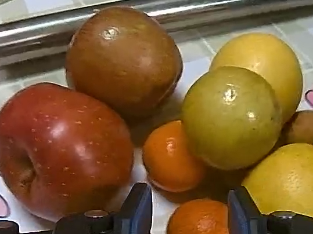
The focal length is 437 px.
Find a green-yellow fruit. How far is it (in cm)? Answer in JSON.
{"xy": [231, 117], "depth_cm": 18.3}
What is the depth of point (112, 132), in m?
0.18
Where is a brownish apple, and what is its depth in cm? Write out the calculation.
Position in the image: (124, 61)
Edge pixels: (76, 31), (173, 89)
Size in the image = √((173 − 76)² + (89 − 31)²) = 113 px
True size ≈ 5.8 cm
Distance = focal length × true size / size in the image = 437 × 5.8 / 113 = 22.4 cm
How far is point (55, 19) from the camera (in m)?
0.26
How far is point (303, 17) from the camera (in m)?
0.35
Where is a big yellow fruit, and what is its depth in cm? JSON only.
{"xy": [302, 185], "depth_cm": 17.9}
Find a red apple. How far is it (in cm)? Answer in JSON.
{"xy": [63, 151], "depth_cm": 16.8}
